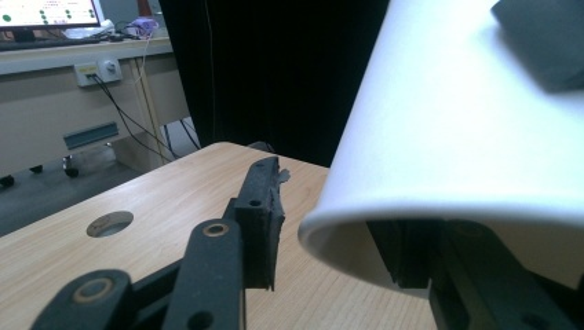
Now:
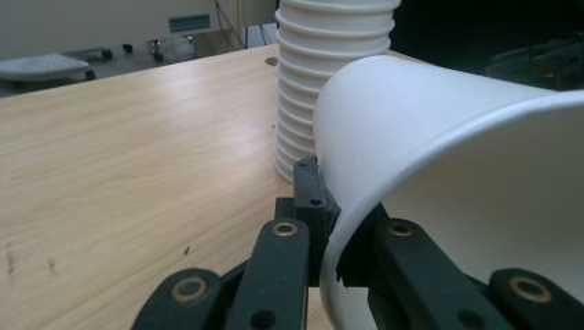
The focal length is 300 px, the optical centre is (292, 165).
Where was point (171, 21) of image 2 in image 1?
[67, 138]
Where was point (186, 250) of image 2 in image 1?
out of view
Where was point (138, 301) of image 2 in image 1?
out of view
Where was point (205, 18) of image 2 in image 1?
[111, 127]
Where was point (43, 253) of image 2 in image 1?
out of view
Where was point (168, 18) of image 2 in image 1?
[63, 136]
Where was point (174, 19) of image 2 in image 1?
[70, 136]
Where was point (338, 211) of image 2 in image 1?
on the gripper
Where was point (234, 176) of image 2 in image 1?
out of view
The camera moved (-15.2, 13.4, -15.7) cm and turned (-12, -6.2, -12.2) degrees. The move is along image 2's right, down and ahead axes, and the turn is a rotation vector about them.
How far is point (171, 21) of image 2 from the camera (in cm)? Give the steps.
Same point in image 1: (67, 138)
Lens distortion: small
Corrected for the turn = (67, 138) rotated by (12, 6.2, 12.2) degrees = (120, 33)
Shift in x = 120 - 171 = -51 px
Pixels from centre = 120 - 292 = -172 px
Depth = (focal length * move right - pixels from centre * move ahead) / shift = (300 * (-15.2) - (-172) * (-15.7)) / (-51) = (-4560 - 2700.4) / (-51) = -7260.4 / (-51) = 142.4 cm
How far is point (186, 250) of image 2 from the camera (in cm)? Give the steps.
Same point in image 1: out of view, so can't triangulate
Depth: about 21.8 cm
